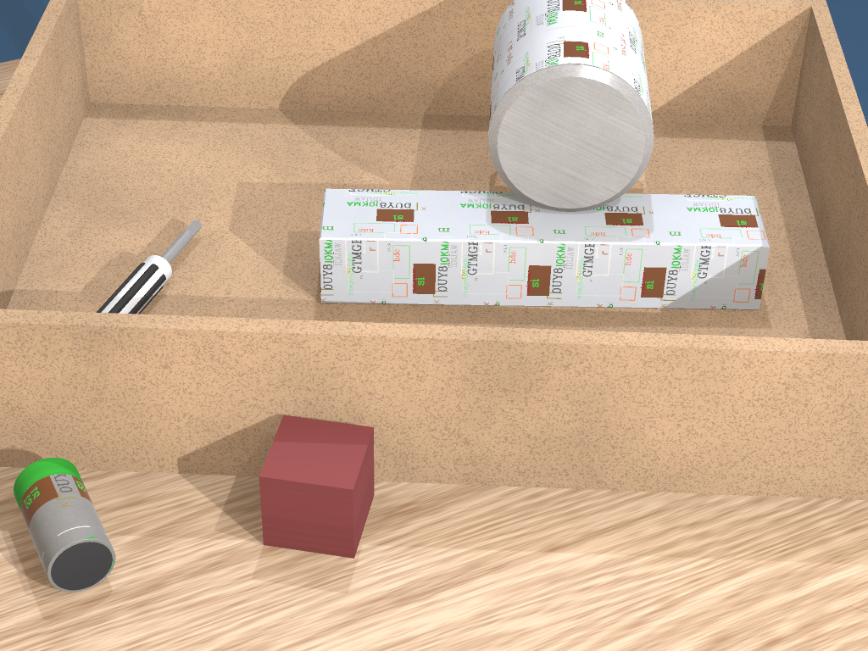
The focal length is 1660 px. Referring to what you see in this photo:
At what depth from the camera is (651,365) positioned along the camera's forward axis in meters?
0.64

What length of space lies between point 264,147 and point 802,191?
28.1 cm

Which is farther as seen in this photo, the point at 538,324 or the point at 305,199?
the point at 305,199

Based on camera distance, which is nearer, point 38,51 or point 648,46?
point 38,51

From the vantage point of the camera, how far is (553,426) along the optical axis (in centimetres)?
65.6

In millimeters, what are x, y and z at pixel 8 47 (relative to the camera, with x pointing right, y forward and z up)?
(-697, 2721, 457)

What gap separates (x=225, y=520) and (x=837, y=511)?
0.25 meters

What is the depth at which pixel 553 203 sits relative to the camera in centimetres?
75.9

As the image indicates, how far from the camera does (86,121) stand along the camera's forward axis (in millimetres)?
894

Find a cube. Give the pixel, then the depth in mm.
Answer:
(317, 486), 623 mm

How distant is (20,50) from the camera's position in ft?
8.90

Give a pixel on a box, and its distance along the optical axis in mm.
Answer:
(541,251), 749 mm

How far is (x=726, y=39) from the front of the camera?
873 millimetres

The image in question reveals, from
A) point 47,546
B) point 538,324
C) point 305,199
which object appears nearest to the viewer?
point 47,546

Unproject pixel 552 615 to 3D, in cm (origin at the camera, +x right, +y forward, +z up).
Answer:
(4.4, 62.1, -10.9)

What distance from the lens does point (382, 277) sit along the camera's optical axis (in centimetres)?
75.8

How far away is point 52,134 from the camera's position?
2.726 ft

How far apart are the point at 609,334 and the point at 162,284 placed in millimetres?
235

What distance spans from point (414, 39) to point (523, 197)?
0.16 metres
